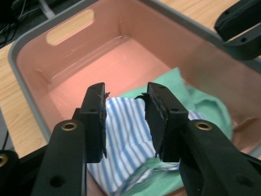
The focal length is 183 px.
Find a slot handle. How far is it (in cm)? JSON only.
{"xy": [70, 27], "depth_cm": 27.1}
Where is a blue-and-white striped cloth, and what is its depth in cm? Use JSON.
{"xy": [126, 139], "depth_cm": 20.4}
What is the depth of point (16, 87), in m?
0.32
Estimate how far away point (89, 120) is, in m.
0.08
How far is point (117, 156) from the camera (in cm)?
19.2
